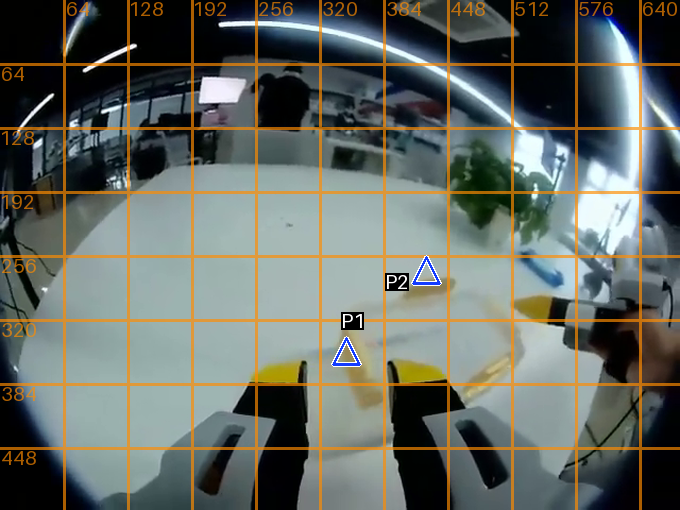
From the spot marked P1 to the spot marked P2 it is 0.24m.
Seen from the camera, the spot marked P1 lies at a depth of 0.22m.
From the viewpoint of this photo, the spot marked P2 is 0.40m away.
